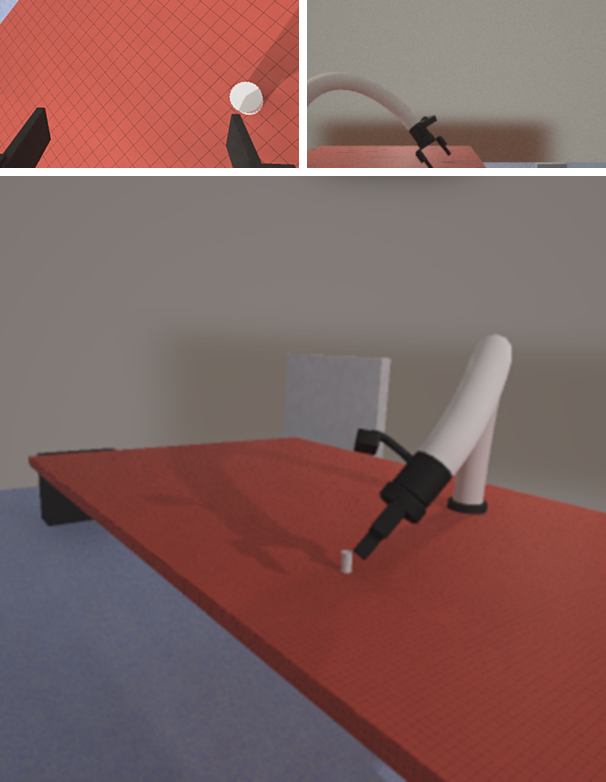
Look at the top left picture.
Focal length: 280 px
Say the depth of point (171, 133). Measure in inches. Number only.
7.8
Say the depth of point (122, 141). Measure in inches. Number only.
8.4
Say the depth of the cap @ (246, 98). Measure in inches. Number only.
6.0
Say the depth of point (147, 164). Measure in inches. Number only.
8.0
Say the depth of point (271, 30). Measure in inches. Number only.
7.2
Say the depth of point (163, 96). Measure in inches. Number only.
8.1
